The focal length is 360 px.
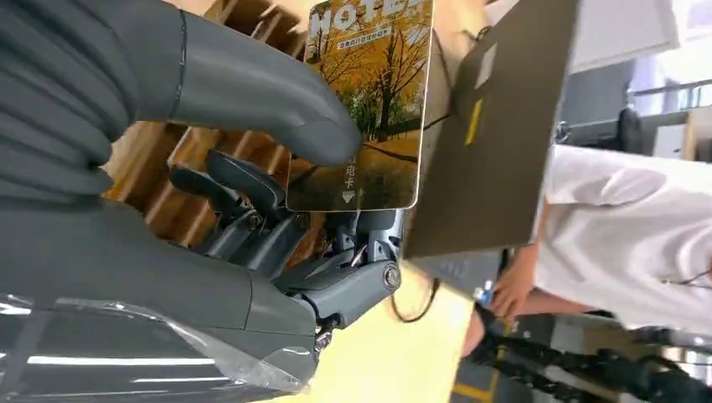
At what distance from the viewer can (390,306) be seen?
1.615ft

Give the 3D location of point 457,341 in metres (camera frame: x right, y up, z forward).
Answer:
(0.163, -0.222, 0.584)

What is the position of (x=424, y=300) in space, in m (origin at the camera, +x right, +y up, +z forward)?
(0.102, -0.145, 0.540)

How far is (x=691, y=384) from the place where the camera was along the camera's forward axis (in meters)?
1.252

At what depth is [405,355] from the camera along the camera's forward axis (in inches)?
20.08

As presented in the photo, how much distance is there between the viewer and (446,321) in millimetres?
569

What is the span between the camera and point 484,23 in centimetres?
66.9

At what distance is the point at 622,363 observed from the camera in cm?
139.8

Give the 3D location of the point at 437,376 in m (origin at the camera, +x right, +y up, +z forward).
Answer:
(0.124, -0.264, 0.552)

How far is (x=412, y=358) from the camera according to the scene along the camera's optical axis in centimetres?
52.0

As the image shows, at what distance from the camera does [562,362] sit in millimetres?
1585

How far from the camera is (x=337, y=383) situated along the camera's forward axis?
42.9 cm
